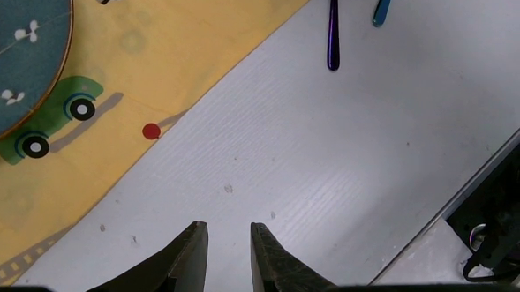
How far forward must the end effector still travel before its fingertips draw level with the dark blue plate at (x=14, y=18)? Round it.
17 cm ahead.

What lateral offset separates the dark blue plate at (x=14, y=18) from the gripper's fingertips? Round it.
That's 16 cm to the left.

